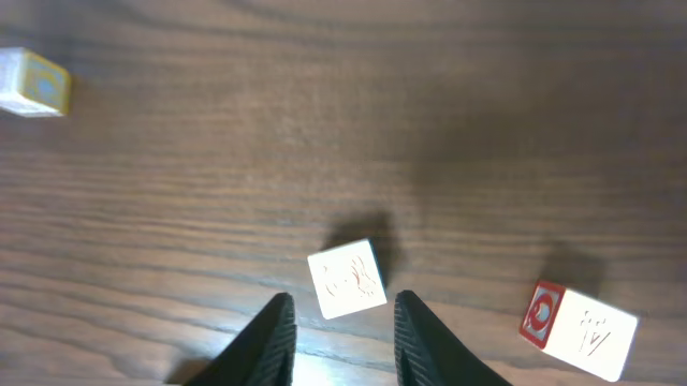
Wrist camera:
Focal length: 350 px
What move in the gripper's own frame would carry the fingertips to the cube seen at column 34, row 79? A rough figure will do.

To bring the fingertips to the cube seen at column 34, row 79, the gripper must move 19 centimetres to the left, 5 centimetres up and 14 centimetres forward.

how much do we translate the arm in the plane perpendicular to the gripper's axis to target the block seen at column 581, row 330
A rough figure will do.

In the plane perpendicular to the gripper's axis, the tool must move to align with the block seen at column 581, row 330 by 10 centimetres to the right and 5 centimetres down.

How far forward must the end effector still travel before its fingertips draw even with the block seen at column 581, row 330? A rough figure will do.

In the gripper's forward direction, the gap from the tips to the block seen at column 581, row 330 measures 4 centimetres.

